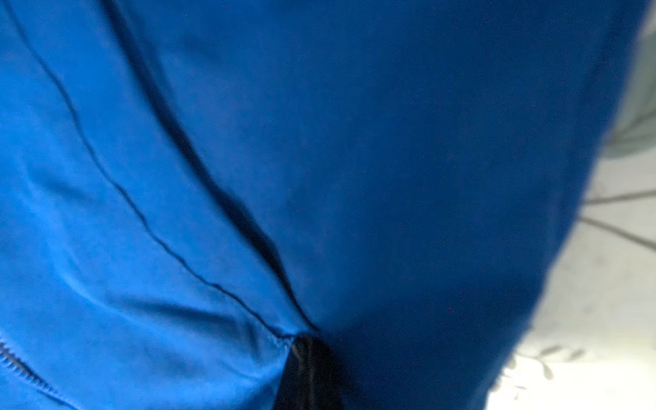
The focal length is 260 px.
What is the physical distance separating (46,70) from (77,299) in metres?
0.076

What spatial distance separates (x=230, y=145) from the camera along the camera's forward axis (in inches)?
2.40

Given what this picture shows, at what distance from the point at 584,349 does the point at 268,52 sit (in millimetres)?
104

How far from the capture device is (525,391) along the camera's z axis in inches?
3.28

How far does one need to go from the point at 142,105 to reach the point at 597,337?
123 millimetres

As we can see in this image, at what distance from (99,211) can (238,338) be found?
2.19 inches

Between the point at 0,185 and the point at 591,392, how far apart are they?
181 millimetres

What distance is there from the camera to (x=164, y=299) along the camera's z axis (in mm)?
84

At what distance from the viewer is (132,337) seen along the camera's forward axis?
0.314 feet

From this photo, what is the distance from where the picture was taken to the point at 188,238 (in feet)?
0.239

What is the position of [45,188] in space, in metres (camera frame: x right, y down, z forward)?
(-0.080, -0.004, 0.070)

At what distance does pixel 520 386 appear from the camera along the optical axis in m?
0.083

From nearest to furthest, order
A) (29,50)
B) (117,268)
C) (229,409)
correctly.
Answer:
1. (29,50)
2. (117,268)
3. (229,409)

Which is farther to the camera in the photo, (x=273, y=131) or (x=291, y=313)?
(x=291, y=313)

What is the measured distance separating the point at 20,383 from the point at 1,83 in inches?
5.76

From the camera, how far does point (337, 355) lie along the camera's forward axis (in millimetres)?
84

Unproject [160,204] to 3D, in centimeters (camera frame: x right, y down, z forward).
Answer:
(-4.5, 0.0, 6.8)

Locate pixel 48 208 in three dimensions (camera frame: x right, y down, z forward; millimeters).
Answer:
(-82, 1, 73)

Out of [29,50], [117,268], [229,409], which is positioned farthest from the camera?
[229,409]

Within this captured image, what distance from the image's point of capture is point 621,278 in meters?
0.064

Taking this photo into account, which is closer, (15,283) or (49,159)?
(49,159)

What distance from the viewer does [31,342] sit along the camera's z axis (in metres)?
0.103
